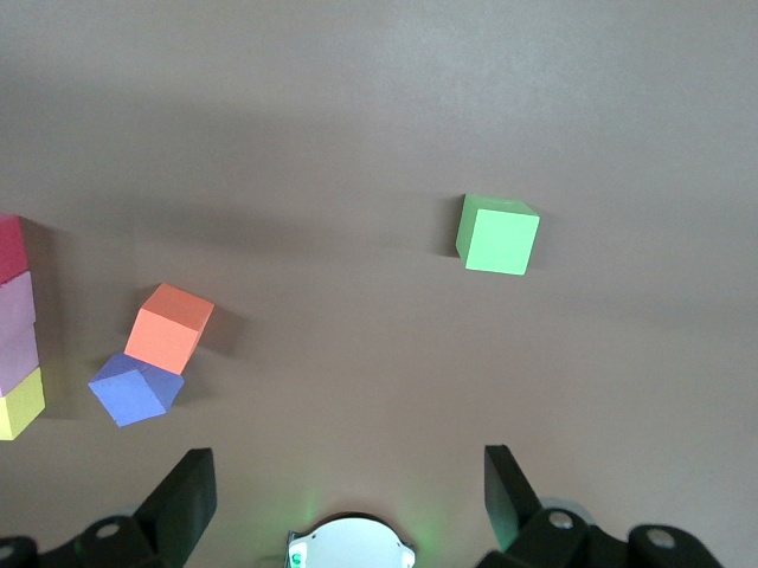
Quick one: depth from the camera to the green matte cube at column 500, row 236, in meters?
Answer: Approx. 0.436 m
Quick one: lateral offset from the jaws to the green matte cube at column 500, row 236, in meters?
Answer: Right by 0.126 m
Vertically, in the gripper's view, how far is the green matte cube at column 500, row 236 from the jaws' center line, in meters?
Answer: Up by 0.075 m
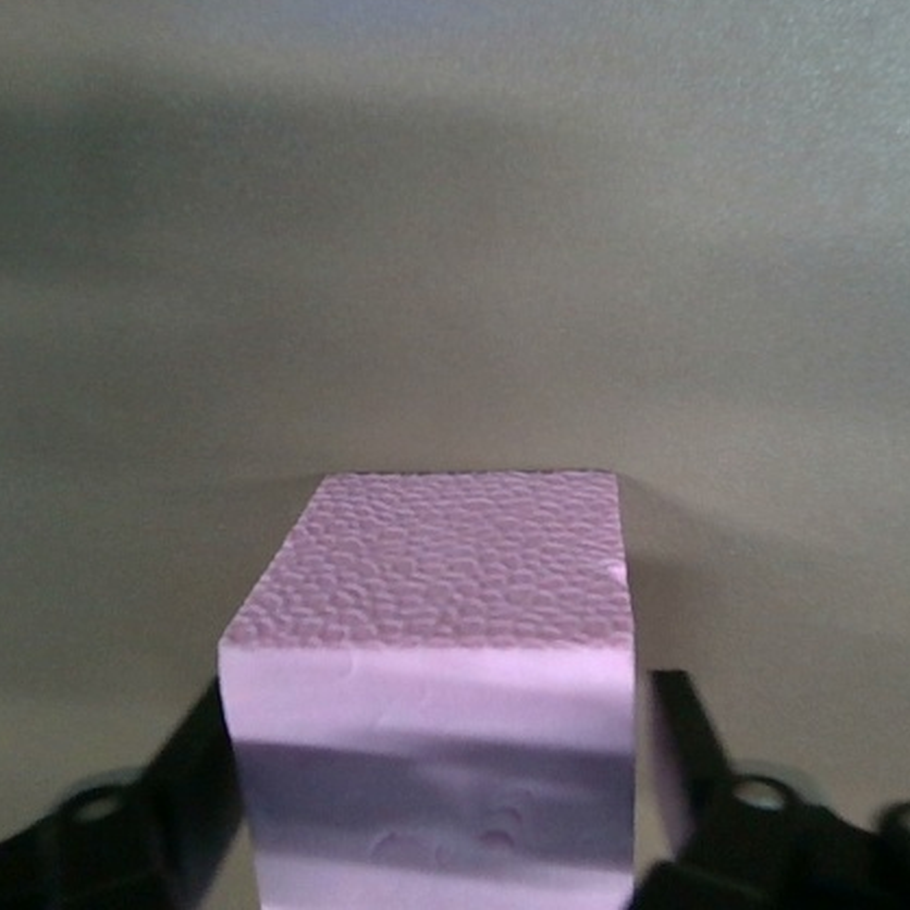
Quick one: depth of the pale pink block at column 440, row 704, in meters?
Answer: Approx. 0.117 m
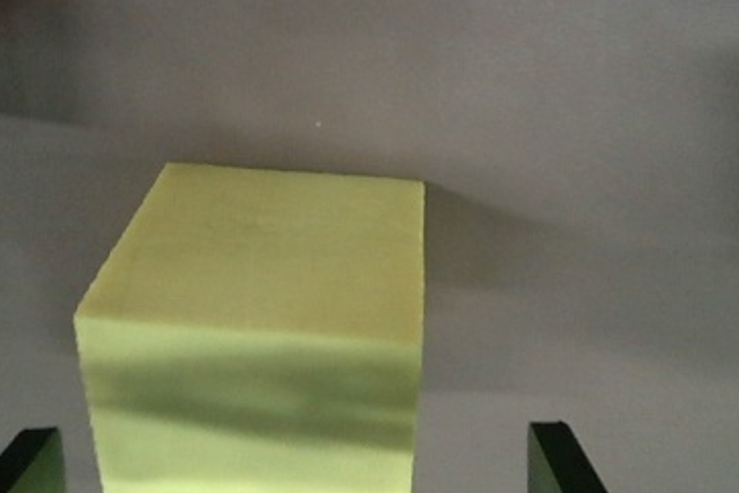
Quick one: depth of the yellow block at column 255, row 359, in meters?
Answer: Approx. 0.140 m
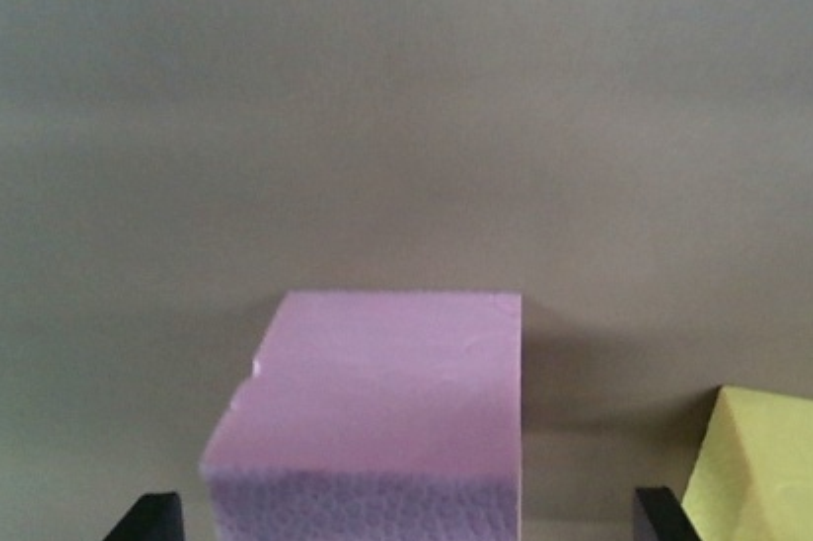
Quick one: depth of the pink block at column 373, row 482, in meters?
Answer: Approx. 0.137 m
